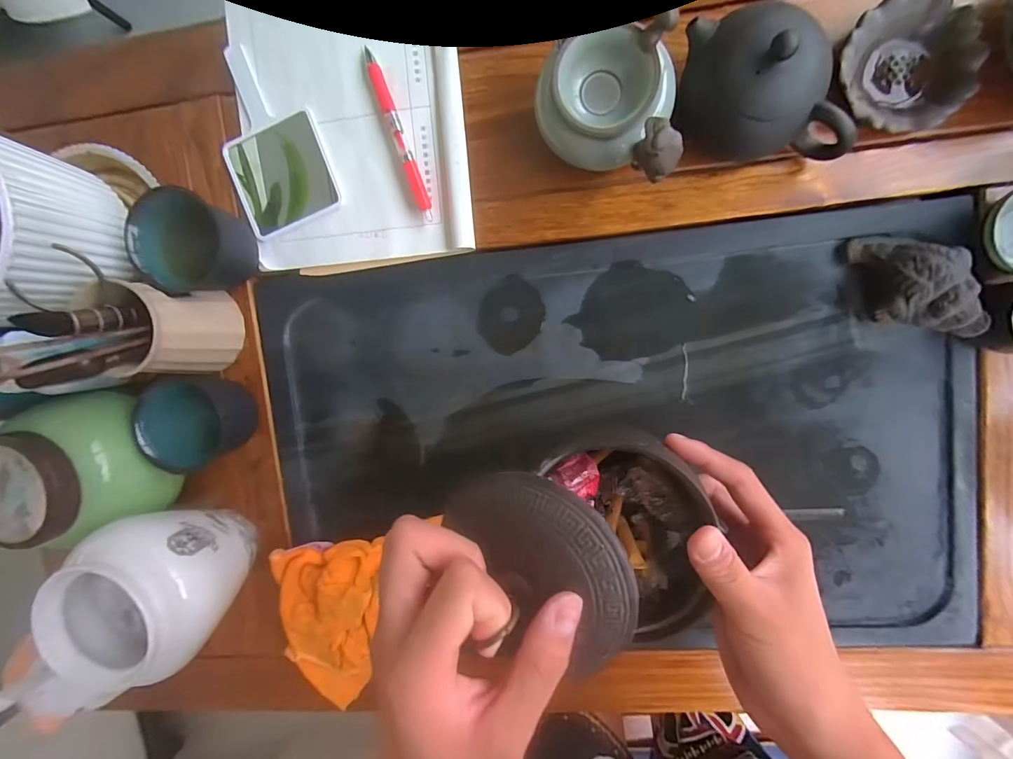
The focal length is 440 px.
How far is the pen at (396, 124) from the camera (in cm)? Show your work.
Opposite edges: (364, 47), (430, 221)
Physical size across the line of sight ≈ 15.1 cm
Size in the image = √((430 − 364)² + (221 − 47)²) = 186 px
Distance from the camera = focal length × physical size / size in the image = 440 × 15.1 / 186 = 35.7 cm
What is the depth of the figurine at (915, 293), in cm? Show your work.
Opposite edges: (844, 263), (982, 286)
Physical size across the line of sight ≈ 10.4 cm
Size in the image = √((982 − 844)² + (286 − 263)²) = 140 px
Distance from the camera = focal length × physical size / size in the image = 440 × 10.4 / 140 = 32.7 cm
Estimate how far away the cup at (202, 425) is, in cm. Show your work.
Opposite edges: (132, 425), (257, 425)
Physical size across the line of sight ≈ 10.8 cm
Size in the image = 257 − 132 = 125 px
Distance from the camera = focal length × physical size / size in the image = 440 × 10.8 / 125 = 38.0 cm
